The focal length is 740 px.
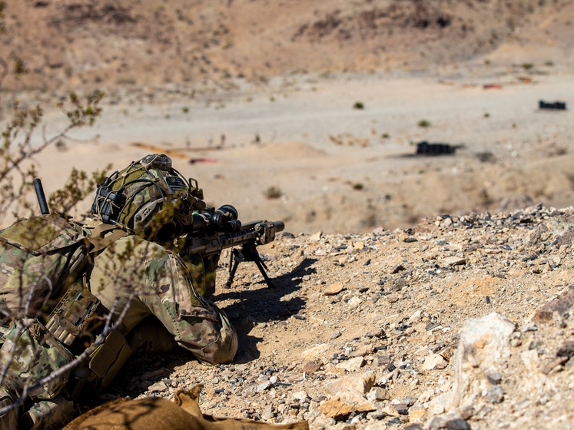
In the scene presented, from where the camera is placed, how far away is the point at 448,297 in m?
6.04

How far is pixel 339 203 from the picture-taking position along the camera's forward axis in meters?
16.2

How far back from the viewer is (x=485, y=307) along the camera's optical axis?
5.63m

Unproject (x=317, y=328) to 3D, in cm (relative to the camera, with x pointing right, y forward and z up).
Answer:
(25, 608, -93)

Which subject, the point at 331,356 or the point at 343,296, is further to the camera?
the point at 343,296

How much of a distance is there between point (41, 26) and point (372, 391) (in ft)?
146

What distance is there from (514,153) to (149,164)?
1698 cm

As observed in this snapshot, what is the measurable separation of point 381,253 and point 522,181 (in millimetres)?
10324

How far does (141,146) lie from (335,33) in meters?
24.7

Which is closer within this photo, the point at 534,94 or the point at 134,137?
the point at 134,137

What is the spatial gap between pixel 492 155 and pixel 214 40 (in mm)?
29894

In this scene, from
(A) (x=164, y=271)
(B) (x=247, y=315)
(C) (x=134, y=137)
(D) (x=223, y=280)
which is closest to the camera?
(A) (x=164, y=271)

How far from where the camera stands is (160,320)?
17.6ft

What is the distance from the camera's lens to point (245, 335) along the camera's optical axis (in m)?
6.08

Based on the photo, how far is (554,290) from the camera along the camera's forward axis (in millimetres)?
5421

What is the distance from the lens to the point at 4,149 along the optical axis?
408 cm

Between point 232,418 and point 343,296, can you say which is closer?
point 232,418

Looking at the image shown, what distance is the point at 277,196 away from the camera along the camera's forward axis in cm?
1704

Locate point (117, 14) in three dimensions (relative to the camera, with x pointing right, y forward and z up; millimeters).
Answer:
(-10729, 46912, 12754)

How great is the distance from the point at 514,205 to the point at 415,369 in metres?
10.6

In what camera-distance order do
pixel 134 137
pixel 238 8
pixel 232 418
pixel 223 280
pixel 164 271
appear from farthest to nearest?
pixel 238 8
pixel 134 137
pixel 223 280
pixel 164 271
pixel 232 418

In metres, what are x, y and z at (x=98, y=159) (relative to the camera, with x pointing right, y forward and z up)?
(-5.31, 20.91, 1.57)

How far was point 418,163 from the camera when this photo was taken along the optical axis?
66.2 ft
